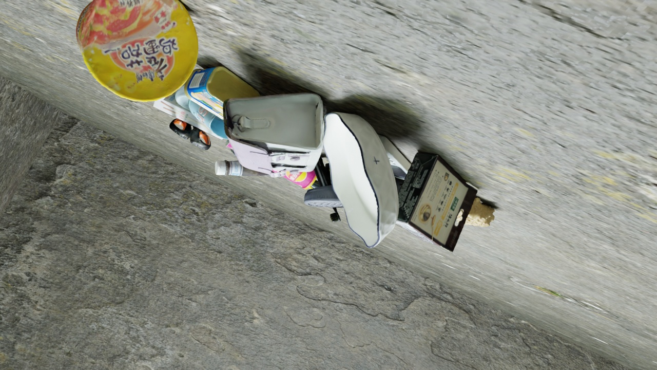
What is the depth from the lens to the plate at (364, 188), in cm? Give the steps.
Opposite edges: (332, 113), (376, 245)
Actual span across the view ~ 20.6 cm
Apparent span = sqrt((376 - 332)**2 + (245 - 113)**2) = 139 px
Focal length ~ 470 px
Distance = focal length * actual span / apparent span = 470 * 20.6 / 139 = 69.7 cm
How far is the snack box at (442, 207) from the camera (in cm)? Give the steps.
Opposite edges: (447, 163), (415, 234)
Actual span across the view ~ 12.1 cm
Apparent span = sqrt((447 - 415)**2 + (234 - 163)**2) = 78 px
Distance = focal length * actual span / apparent span = 470 * 12.1 / 78 = 72.9 cm
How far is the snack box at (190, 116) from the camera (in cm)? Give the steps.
Opposite edges: (154, 102), (227, 137)
Actual span across the view ~ 17.4 cm
Apparent span = sqrt((227 - 154)**2 + (137 - 102)**2) = 81 px
Distance = focal length * actual span / apparent span = 470 * 17.4 / 81 = 101.0 cm
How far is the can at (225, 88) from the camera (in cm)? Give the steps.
Opposite edges: (184, 86), (259, 95)
Actual span across the view ~ 12.5 cm
Apparent span = sqrt((259 - 184)**2 + (95 - 86)**2) = 76 px
Distance = focal length * actual span / apparent span = 470 * 12.5 / 76 = 77.3 cm
